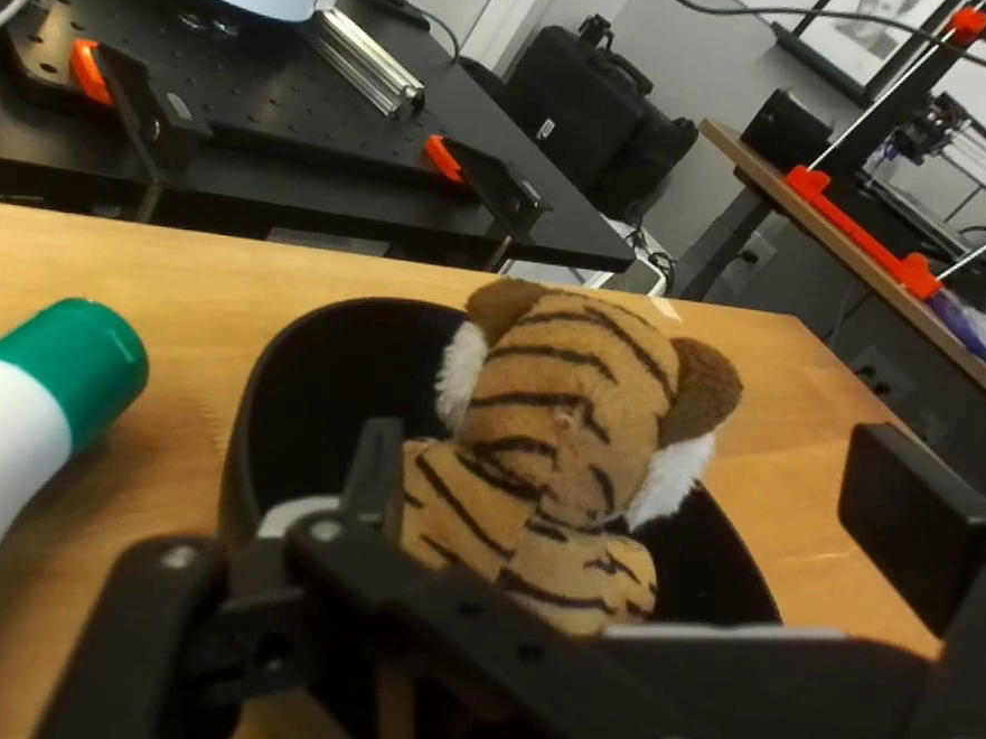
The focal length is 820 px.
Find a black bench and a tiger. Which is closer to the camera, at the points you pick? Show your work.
Black bench: at (253, 120), depth ~ 43.2 cm
Tiger: at (570, 399), depth ~ 18.6 cm
Comparison: 18.6 < 43.2
Closer to the camera: tiger
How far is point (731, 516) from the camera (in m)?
0.42
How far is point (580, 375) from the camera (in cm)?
18.7
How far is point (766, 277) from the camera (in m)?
2.10
